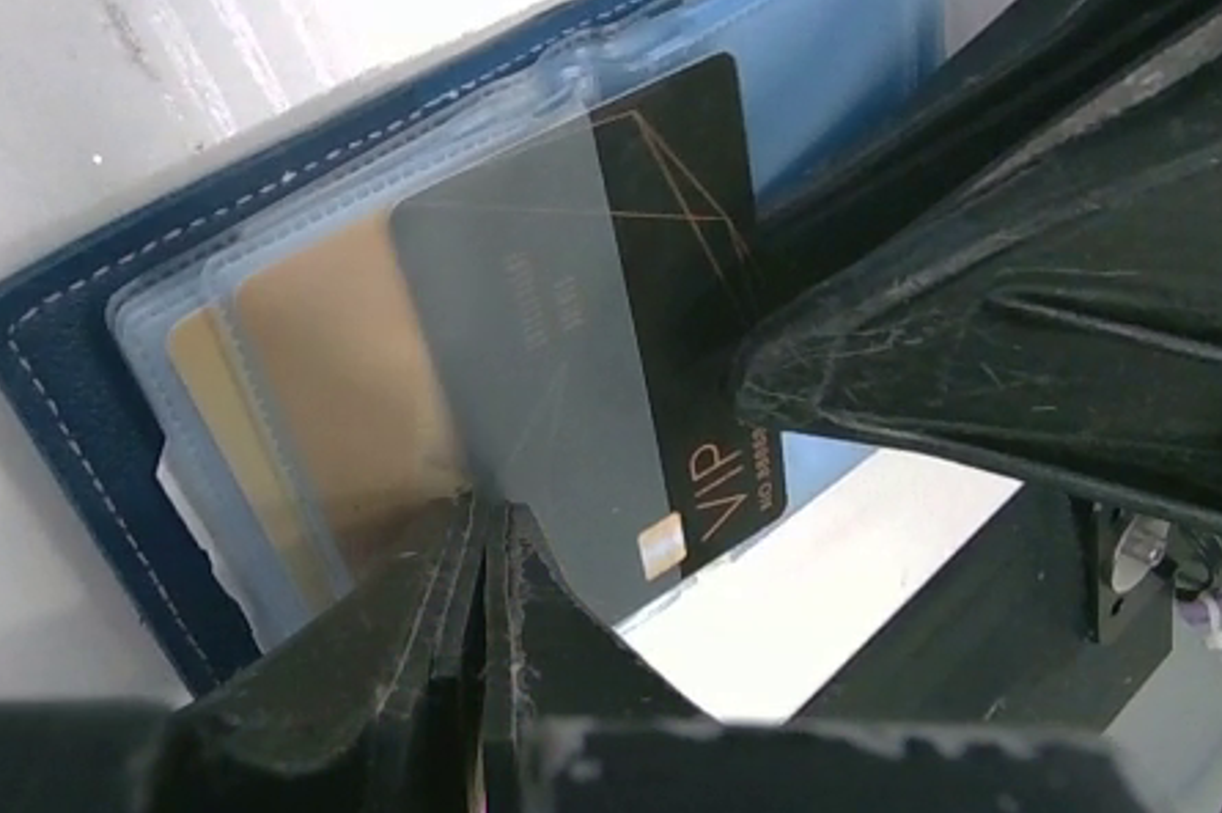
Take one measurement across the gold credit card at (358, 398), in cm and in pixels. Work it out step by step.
Physical span ≈ 2.1 cm
Edges: (281, 427), (435, 370)
Span in the image = √((435 − 281)² + (427 − 370)²) = 164 px
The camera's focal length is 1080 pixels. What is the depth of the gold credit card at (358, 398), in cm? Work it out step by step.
Depth = focal length × physical span ÷ span in the image = 1080 × 2.1 ÷ 164 = 13.8 cm
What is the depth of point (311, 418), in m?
0.135
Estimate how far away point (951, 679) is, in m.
0.278
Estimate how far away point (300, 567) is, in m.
0.144
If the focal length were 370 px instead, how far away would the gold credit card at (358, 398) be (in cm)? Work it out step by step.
Depth = focal length × physical span ÷ span in the image = 370 × 2.1 ÷ 164 = 4.7 cm
